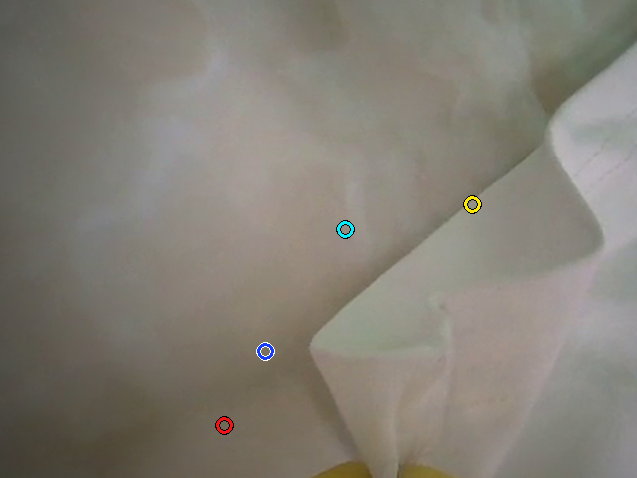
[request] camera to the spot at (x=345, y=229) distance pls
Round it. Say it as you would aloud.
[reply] Twelve centimetres.
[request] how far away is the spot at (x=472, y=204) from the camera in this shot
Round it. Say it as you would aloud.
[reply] Thirteen centimetres.
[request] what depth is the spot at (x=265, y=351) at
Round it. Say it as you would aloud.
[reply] Eleven centimetres.
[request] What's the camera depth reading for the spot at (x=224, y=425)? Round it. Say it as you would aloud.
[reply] Eleven centimetres.
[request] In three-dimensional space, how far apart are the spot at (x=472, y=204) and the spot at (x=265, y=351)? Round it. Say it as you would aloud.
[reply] Five centimetres.
